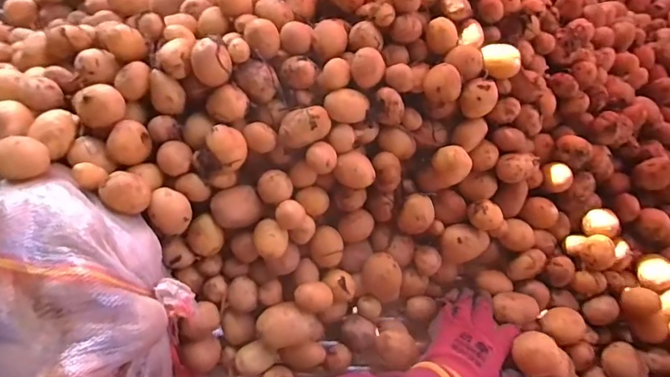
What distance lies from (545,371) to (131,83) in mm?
575

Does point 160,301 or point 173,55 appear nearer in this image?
point 160,301

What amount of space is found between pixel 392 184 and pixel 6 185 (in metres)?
0.418

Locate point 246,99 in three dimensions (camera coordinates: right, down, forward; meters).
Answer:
(-0.104, -0.105, 0.577)

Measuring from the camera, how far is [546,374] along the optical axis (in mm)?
557

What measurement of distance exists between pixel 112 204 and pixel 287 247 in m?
0.205

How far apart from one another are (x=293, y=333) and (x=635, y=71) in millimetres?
684

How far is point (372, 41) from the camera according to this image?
59.7cm

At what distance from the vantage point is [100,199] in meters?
0.529

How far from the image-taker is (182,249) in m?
0.589

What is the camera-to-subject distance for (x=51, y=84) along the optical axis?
571 mm

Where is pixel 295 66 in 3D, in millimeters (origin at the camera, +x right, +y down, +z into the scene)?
(-46, -143, 576)

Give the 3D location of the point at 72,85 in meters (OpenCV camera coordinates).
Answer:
(-0.322, -0.126, 0.603)

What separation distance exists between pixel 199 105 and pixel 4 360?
323 millimetres

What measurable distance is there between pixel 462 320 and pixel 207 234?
12.67 inches

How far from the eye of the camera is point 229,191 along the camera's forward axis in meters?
0.585

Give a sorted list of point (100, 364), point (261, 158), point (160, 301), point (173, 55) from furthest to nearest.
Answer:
1. point (261, 158)
2. point (173, 55)
3. point (160, 301)
4. point (100, 364)

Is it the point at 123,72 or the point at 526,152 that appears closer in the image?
the point at 123,72

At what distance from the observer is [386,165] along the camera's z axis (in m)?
0.601

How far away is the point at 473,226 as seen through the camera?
0.630 m

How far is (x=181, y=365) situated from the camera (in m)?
0.571

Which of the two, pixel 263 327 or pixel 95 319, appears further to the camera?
pixel 263 327

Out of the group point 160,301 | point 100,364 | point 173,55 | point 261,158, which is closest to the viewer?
point 100,364
